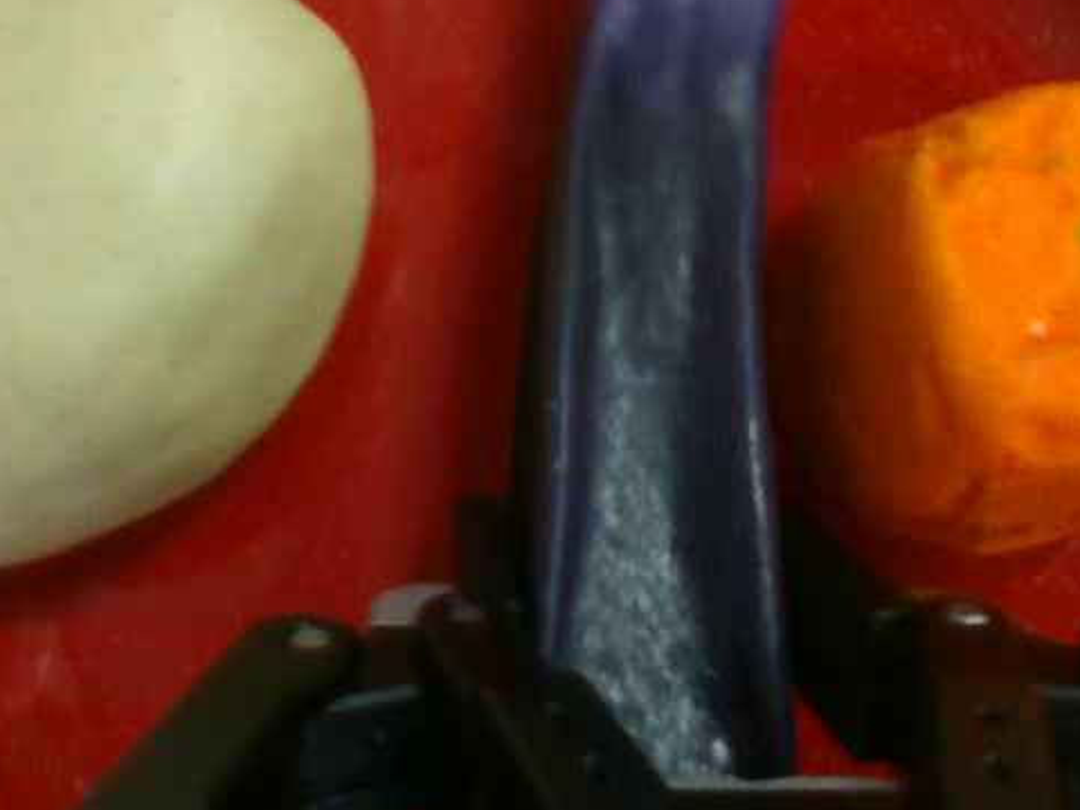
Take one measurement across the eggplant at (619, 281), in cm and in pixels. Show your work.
Real span ≈ 2.9 cm
Edges: (539, 281), (760, 282)
Apparent span = √((760 − 539)² + (282 − 281)²) = 221 px
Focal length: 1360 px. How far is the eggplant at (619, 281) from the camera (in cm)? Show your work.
Depth = focal length × real span ÷ apparent span = 1360 × 2.9 ÷ 221 = 17.8 cm
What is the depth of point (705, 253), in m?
0.175
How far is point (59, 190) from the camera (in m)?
0.174
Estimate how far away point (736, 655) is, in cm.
15.8
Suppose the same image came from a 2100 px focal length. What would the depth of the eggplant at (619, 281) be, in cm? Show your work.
Depth = focal length × real span ÷ apparent span = 2100 × 2.9 ÷ 221 = 27.6 cm
